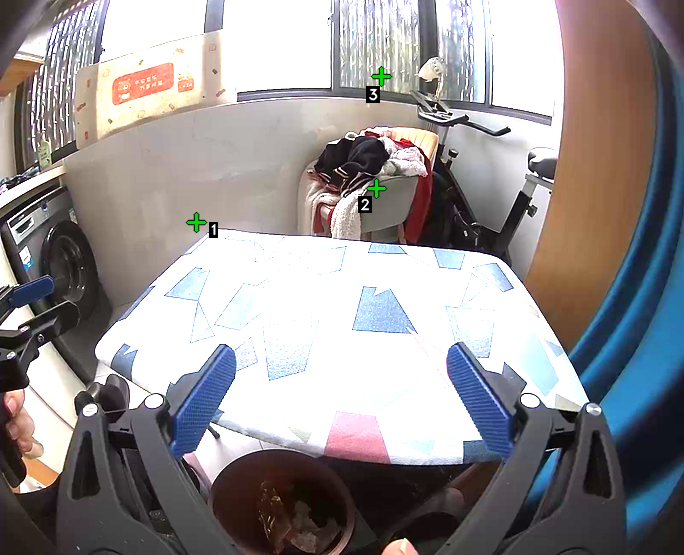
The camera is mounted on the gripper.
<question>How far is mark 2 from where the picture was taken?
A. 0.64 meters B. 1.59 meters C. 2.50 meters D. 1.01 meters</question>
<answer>D</answer>
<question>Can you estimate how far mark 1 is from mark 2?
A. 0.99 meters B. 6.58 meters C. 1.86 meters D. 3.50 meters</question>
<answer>A</answer>
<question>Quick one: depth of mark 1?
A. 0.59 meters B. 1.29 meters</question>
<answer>B</answer>
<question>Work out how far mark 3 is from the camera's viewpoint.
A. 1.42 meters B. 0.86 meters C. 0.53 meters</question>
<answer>A</answer>
